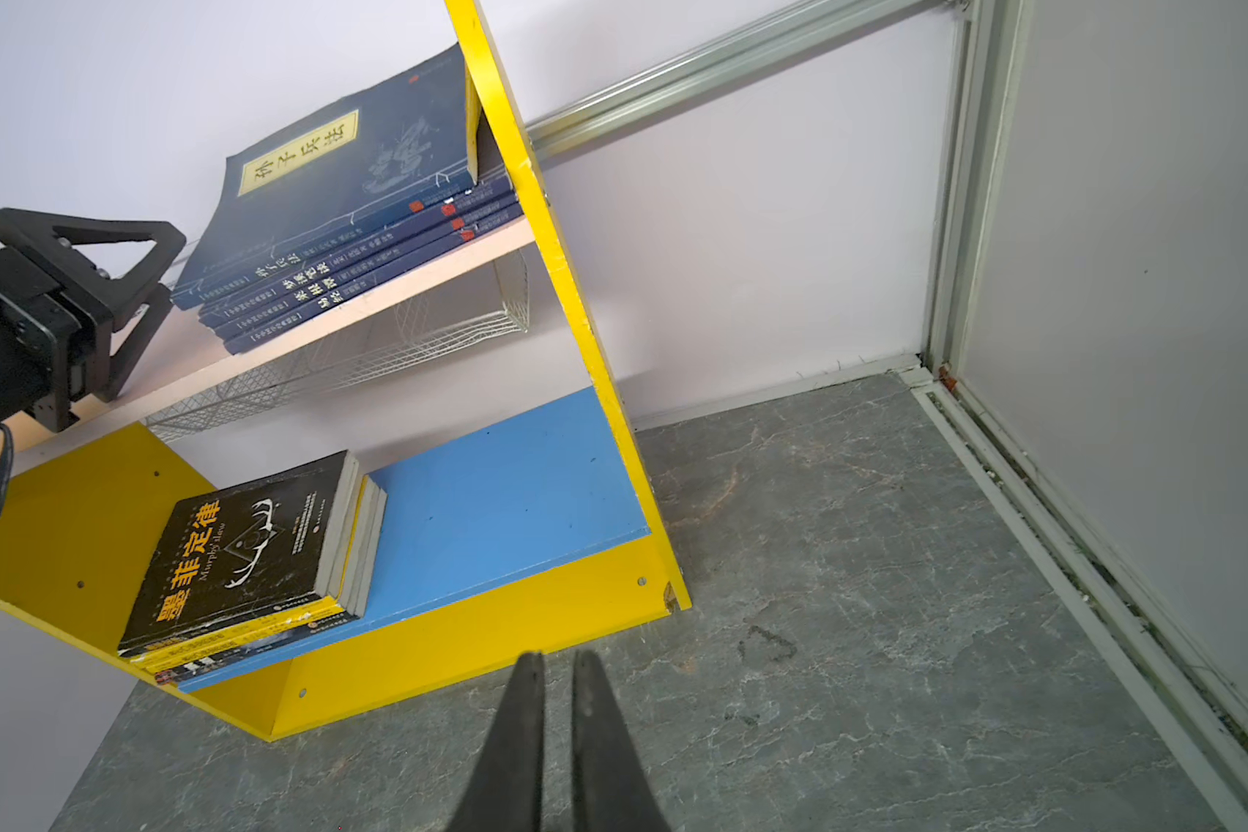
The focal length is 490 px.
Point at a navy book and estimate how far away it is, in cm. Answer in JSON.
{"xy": [398, 266], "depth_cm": 26.6}
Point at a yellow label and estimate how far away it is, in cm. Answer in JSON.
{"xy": [335, 135], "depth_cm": 30.2}
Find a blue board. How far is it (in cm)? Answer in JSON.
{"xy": [515, 501], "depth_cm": 49.5}
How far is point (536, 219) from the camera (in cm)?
25.8
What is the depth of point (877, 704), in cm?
39.8
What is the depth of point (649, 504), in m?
0.404
